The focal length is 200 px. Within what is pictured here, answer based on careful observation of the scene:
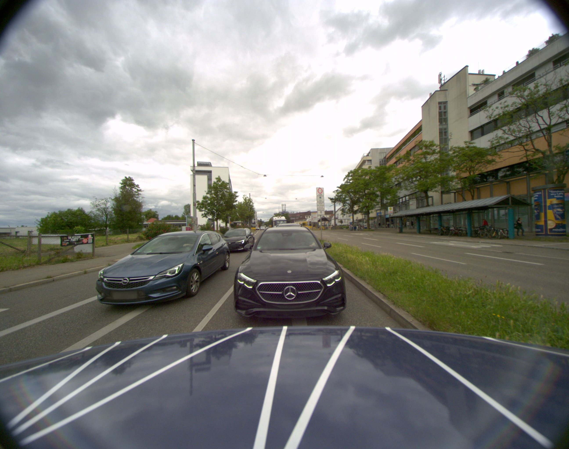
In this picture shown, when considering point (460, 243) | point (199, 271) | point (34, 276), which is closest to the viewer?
point (199, 271)

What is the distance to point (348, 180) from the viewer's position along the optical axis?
41529 millimetres

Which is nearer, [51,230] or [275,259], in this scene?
[275,259]

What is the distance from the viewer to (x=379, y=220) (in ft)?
194

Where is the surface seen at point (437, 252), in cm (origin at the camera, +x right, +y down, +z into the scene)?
(912, 153, 1202)

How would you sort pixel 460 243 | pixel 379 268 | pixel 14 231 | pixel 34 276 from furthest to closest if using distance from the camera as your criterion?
pixel 14 231 > pixel 460 243 > pixel 34 276 > pixel 379 268

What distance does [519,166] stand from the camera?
87.8ft

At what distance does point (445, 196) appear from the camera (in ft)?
113

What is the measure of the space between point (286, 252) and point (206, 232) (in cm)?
2063

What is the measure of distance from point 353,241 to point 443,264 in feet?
36.4

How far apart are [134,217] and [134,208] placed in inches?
88.3

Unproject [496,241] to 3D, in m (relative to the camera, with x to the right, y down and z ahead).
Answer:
(17.00, 1.23, 16.14)

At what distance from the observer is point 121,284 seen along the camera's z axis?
358cm

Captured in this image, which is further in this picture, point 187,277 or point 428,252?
point 428,252

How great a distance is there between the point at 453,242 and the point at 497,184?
52.9 feet

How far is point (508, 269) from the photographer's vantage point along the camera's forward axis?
7.50 metres

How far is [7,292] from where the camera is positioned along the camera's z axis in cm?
535

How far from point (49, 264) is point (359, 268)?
12.3 m

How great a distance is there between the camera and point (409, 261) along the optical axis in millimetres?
8957

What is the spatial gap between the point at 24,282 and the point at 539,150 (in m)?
40.2

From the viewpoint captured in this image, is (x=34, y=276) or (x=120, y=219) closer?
(x=34, y=276)

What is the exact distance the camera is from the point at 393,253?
37.6ft

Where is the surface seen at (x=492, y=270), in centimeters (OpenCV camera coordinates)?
(747, 160, 723)
